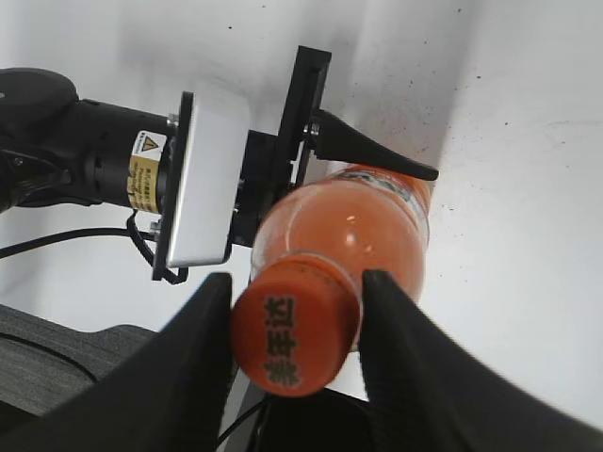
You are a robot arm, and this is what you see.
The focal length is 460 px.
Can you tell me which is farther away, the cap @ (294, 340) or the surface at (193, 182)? the surface at (193, 182)
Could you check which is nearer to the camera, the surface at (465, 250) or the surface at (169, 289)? the surface at (465, 250)
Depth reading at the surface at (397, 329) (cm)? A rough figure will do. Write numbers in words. nine centimetres
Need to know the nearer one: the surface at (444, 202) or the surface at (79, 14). the surface at (444, 202)
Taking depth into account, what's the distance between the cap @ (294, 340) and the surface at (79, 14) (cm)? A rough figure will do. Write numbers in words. thirty-nine centimetres
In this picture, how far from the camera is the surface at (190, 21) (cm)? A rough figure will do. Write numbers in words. thirty-six centimetres
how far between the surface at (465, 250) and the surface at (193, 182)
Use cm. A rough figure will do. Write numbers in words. twenty-two centimetres
